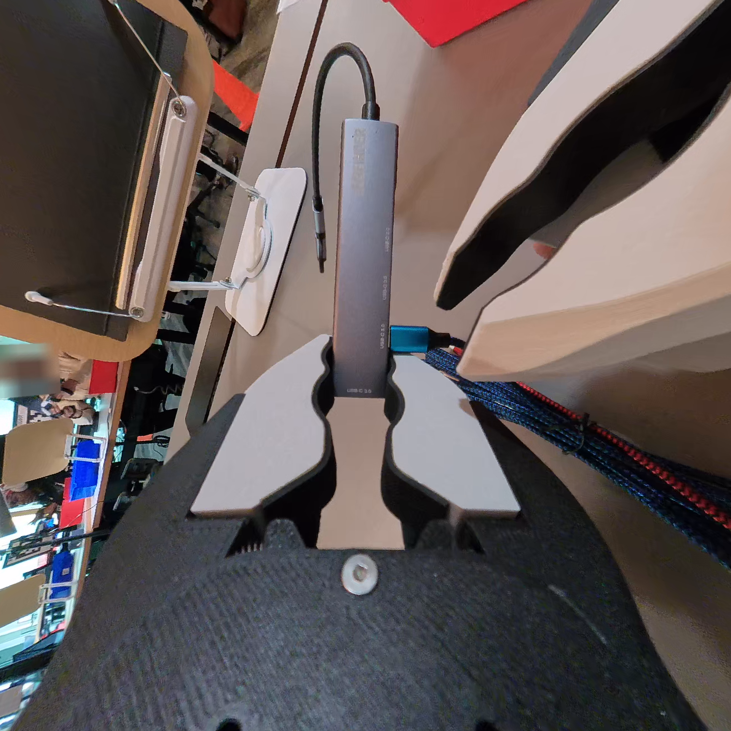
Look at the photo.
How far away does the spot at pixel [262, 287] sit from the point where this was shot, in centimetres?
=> 42.6 cm
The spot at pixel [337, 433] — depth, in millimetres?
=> 286 mm
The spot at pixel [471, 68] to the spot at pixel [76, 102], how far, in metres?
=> 0.319 m
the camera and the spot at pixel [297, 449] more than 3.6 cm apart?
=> yes
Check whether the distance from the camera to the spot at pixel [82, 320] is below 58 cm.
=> yes
